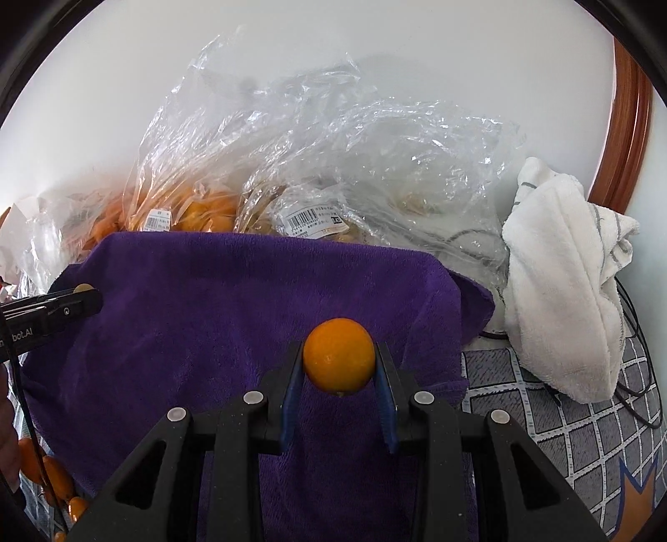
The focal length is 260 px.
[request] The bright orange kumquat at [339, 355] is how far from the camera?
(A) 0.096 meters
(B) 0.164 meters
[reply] A
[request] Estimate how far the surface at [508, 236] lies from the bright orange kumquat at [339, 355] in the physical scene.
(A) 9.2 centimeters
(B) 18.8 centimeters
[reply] B
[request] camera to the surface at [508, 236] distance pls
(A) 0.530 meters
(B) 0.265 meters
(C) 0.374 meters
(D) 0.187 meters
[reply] D
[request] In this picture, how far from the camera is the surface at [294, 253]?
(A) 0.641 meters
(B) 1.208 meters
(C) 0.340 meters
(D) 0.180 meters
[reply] D
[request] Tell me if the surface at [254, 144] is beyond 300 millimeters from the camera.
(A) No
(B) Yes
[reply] A
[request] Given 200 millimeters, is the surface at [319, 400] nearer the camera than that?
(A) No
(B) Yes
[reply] B
